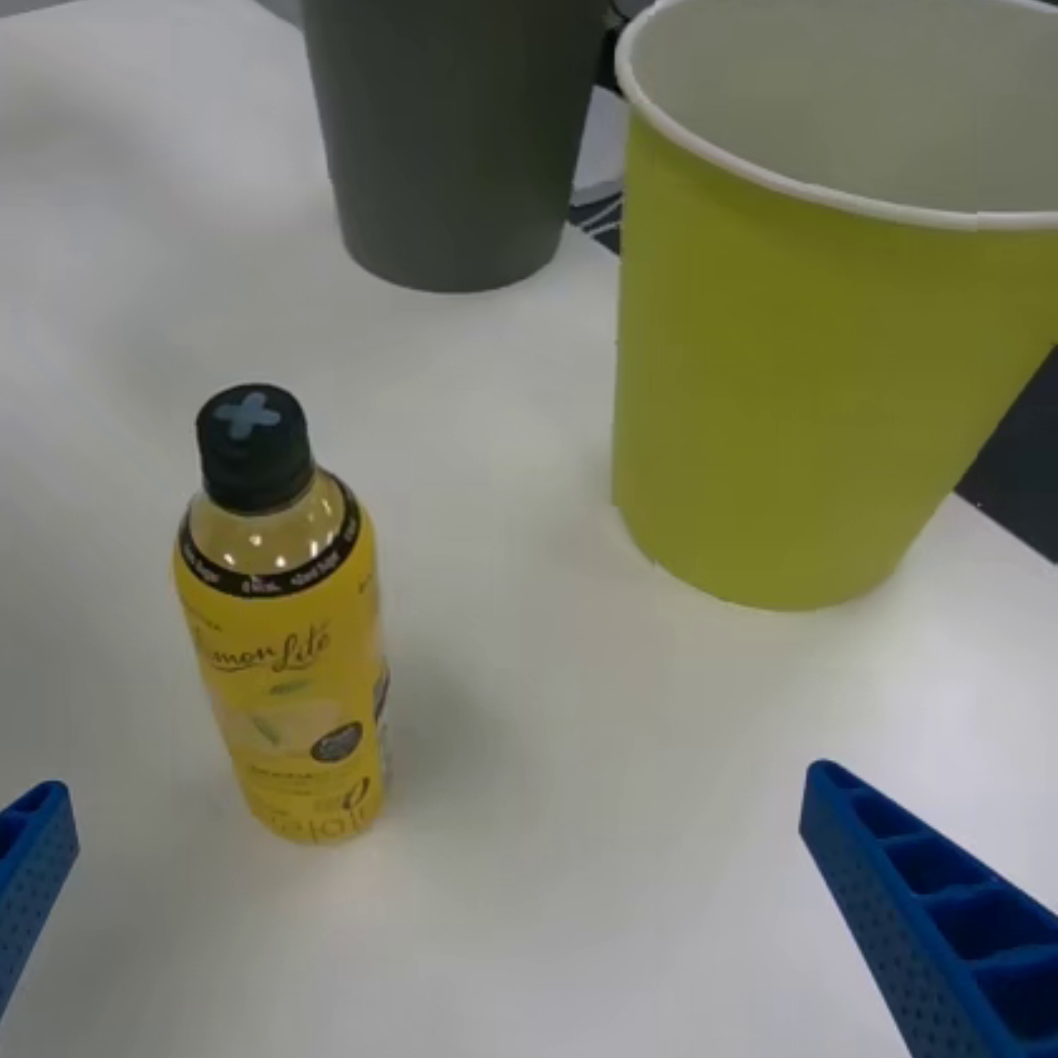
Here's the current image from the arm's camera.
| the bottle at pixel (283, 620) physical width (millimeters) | 60 |
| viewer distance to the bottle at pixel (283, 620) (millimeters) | 290 |
